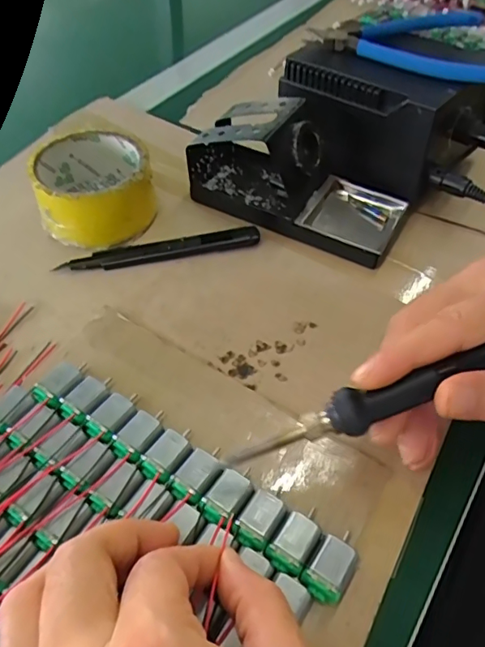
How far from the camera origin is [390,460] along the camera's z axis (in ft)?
0.918

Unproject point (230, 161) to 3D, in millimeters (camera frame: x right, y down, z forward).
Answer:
(-10, -142, 451)

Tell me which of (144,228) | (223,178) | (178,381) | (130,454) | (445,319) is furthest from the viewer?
(223,178)

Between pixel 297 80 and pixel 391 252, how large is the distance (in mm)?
157

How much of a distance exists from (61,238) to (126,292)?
0.242ft

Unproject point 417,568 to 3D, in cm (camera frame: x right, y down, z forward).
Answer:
(8.6, 12.0, 25.2)

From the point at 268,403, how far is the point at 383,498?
81 millimetres

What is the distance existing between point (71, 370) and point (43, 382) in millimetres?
17

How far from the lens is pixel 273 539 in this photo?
24.3 centimetres

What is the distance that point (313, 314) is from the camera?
0.343 m

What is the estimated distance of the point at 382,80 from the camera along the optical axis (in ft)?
1.274

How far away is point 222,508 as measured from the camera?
0.251 metres

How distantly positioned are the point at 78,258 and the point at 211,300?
4.09 inches

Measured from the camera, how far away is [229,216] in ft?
1.338

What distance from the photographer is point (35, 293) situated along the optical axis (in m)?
0.353

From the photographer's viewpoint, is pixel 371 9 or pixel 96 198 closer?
pixel 96 198

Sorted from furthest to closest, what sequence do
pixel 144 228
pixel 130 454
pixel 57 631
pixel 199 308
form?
pixel 144 228 → pixel 199 308 → pixel 130 454 → pixel 57 631

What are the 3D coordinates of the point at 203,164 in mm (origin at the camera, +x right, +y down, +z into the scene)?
(-32, -128, 413)

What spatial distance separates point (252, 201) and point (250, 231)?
0.051 m

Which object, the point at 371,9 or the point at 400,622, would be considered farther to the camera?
the point at 371,9

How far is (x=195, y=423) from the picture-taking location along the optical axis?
0.971 feet

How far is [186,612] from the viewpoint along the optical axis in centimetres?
16.4

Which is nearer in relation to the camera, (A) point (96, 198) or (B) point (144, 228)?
(A) point (96, 198)
